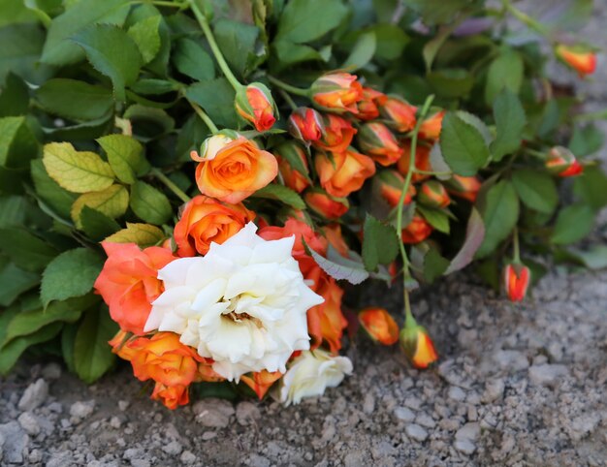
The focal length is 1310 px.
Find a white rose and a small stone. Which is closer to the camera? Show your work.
White rose: at (238, 304), depth: about 55.7 cm
Small stone: at (213, 413), depth: about 61.5 cm
Compare the depths: 55.7 < 61.5
Answer: white rose
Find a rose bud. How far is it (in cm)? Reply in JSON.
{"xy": [343, 171], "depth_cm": 61.3}
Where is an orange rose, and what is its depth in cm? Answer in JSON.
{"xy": [131, 282], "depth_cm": 57.4}
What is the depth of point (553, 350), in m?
0.64
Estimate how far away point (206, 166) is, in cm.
56.7
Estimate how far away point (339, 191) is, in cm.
61.7
